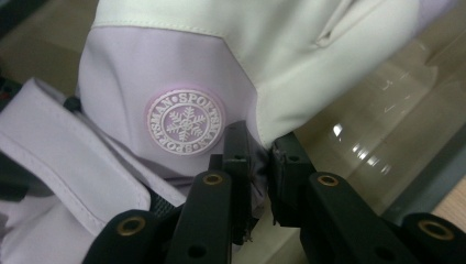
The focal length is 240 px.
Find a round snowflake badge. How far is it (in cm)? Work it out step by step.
Pixel: (185, 122)
Edge pixels: (146, 122), (222, 122)
Size in pixels = 222 − 146 = 76 px
Actual size ≈ 2.6 cm
Depth = focal length × actual size / size in pixels = 240 × 2.6 / 76 = 8.2 cm
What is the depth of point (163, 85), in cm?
7.7
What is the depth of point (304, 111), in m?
0.089
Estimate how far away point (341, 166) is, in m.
0.148
